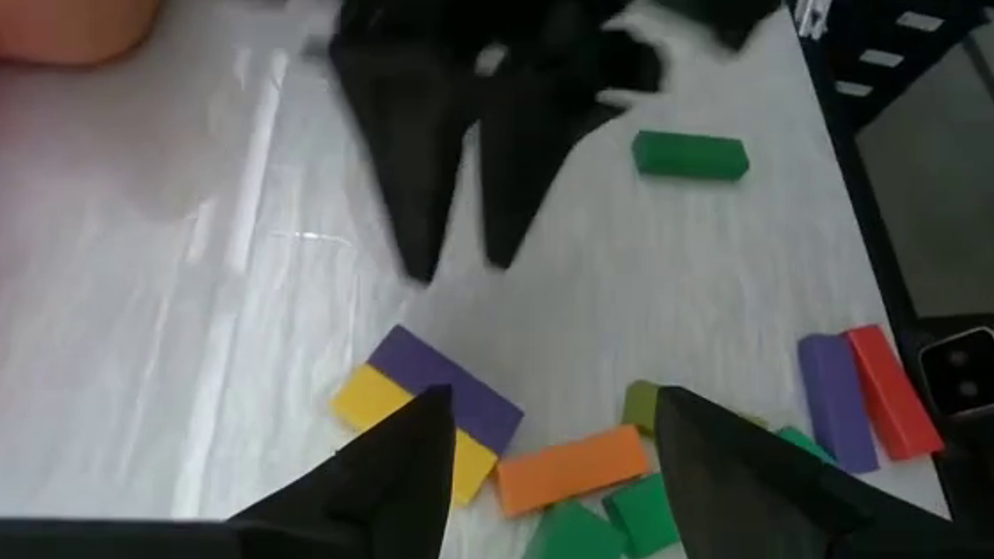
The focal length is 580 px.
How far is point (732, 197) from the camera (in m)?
0.379
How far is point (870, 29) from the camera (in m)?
0.581
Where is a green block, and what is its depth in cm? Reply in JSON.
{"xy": [575, 549], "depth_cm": 23.5}
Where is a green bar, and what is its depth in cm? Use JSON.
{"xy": [670, 153], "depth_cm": 36.5}
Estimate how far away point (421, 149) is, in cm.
17.1
